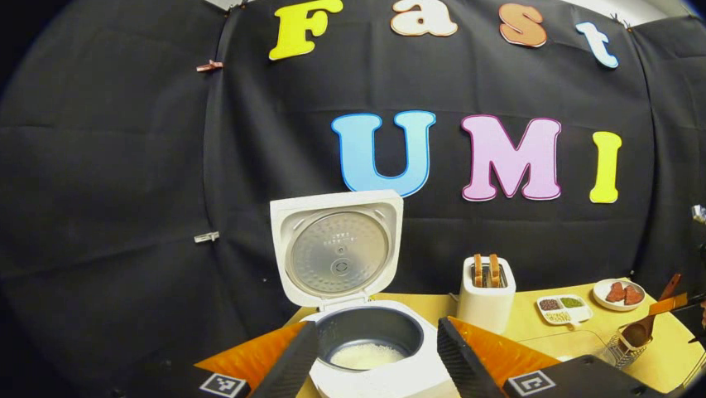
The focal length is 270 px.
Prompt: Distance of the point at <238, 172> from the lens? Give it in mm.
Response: Roughly 915 millimetres

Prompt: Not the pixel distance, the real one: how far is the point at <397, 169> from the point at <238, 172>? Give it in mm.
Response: Roughly 572 millimetres

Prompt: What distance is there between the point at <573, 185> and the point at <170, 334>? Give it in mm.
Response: Roughly 1485 millimetres

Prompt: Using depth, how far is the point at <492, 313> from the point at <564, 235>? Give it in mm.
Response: Roughly 478 millimetres

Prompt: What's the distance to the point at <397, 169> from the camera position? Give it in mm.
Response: Roughly 815 millimetres

